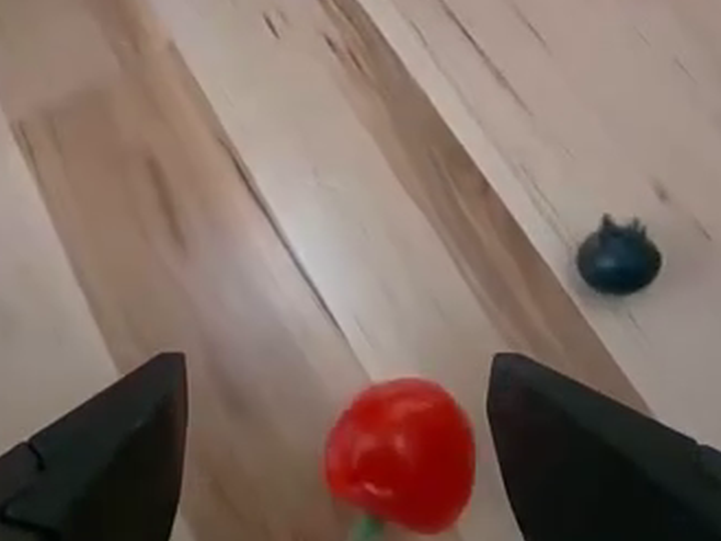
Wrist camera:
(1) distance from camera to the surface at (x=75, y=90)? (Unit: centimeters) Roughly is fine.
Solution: 16 cm
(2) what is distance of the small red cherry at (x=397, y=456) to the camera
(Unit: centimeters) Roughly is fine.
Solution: 12 cm
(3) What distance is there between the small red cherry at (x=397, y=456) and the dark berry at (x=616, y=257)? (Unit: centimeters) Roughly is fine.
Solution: 6 cm
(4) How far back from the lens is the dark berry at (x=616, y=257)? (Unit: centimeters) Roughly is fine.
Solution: 14 cm
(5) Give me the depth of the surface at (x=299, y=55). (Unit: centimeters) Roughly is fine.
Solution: 17 cm
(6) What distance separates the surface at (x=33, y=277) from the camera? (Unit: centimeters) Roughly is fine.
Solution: 15 cm
